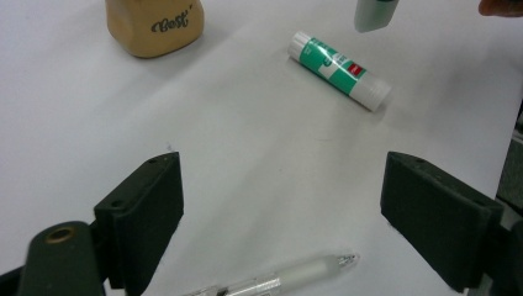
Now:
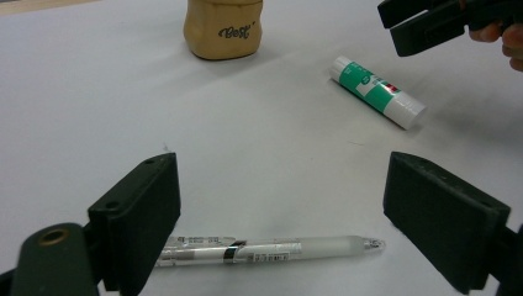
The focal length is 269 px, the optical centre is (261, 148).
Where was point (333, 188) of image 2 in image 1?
[306, 200]
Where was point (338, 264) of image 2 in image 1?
[318, 285]
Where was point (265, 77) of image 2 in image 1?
[218, 69]
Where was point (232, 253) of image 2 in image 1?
out of view
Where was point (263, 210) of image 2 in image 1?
[239, 243]
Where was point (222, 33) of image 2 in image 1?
[156, 28]
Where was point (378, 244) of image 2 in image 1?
[352, 259]
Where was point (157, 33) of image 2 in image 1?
[77, 28]
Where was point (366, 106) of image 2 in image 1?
[331, 88]
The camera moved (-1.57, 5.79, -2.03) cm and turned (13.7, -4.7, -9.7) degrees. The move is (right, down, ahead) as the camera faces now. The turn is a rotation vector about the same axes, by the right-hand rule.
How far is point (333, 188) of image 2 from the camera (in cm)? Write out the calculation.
Same point in image 1: (306, 200)
Lens distortion: small
With the camera's turn undone = (306, 200) rotated by (-13.7, 4.7, 9.7) degrees = (318, 283)
Shift in y = 283 − 188 = 95 px
Pixels from centre = 283 − 148 = 135 px
Depth = (focal length × move down − pixels from centre × move ahead) ÷ shift = (269 × 5.79 − 135 × (-2.03)) ÷ 95 = (1557.51 − (-274.05)) ÷ 95 = 1831.56 ÷ 95 = 19.3 cm
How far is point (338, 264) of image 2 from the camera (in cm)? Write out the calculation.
Same point in image 1: (318, 285)
Lens distortion: small
With the camera's turn undone = (318, 285) rotated by (-13.7, 4.7, 9.7) degrees = (319, 395)
Shift in y = 395 − 264 = 131 px
Pixels from centre = 395 − 148 = 247 px
Depth = (focal length × move down − pixels from centre × move ahead) ÷ shift = (269 × 5.79 − 247 × (-2.03)) ÷ 131 = (1557.51 − (-501.41)) ÷ 131 = 2058.92 ÷ 131 = 15.7 cm
